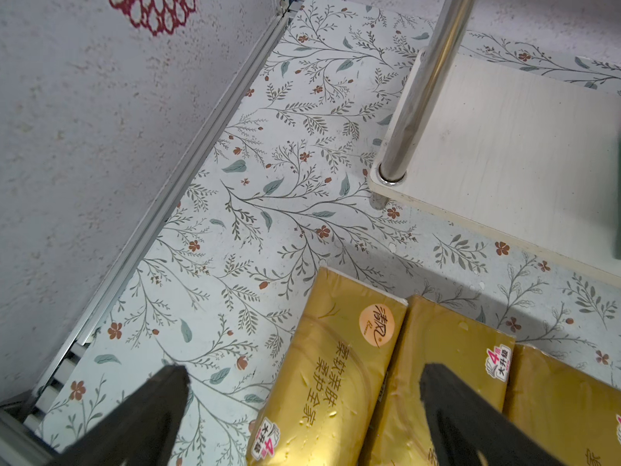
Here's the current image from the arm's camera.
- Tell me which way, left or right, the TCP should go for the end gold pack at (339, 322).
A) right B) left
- A
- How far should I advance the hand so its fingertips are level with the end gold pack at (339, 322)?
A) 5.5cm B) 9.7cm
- B
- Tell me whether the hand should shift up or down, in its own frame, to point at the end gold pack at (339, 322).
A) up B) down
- B
